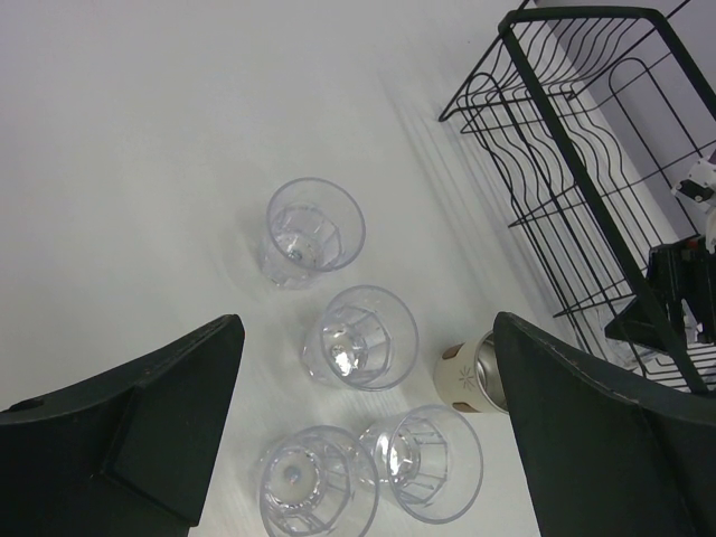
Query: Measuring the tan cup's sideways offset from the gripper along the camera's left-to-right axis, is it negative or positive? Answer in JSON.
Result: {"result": "positive"}
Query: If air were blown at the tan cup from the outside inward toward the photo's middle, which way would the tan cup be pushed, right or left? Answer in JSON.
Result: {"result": "left"}
